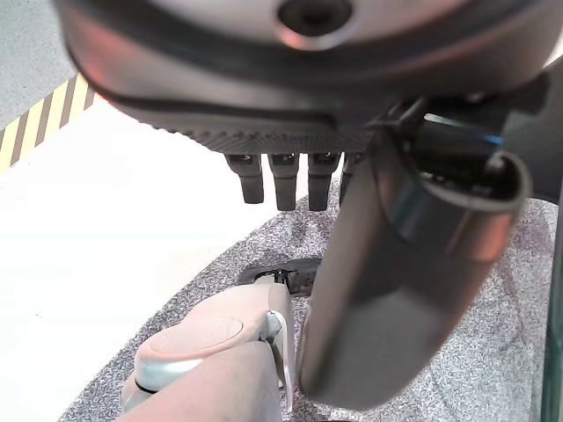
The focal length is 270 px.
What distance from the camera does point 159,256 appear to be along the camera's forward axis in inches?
19.21

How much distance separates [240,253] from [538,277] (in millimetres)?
576

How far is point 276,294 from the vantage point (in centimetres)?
27.9

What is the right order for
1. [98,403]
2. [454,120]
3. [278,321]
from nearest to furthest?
[454,120]
[278,321]
[98,403]

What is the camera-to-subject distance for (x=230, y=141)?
2.96 inches

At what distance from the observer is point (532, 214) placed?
1.716 feet

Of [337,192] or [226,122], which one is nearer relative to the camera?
[226,122]

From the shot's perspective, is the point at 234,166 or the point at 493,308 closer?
the point at 234,166

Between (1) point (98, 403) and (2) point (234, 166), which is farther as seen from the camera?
(1) point (98, 403)

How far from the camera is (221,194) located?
1.661 feet

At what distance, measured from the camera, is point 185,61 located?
4.6 centimetres

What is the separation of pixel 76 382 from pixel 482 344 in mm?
736

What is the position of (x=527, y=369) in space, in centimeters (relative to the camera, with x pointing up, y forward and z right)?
(-27.6, 49.0, 43.4)

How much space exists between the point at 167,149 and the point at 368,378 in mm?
545

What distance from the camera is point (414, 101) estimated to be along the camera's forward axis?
50mm

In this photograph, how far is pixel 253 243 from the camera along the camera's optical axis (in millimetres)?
493

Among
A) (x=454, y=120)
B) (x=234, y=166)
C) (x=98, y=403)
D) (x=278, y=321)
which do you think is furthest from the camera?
(x=98, y=403)

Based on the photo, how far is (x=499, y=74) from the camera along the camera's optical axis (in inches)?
1.81

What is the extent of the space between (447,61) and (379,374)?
7.4cm

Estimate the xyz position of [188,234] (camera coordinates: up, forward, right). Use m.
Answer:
(-0.023, 0.494, -0.199)

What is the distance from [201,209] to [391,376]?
1.570ft

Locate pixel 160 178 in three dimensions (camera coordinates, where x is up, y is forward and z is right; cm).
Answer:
(8.4, 50.5, -25.7)

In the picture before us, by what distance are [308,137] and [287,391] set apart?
195 mm
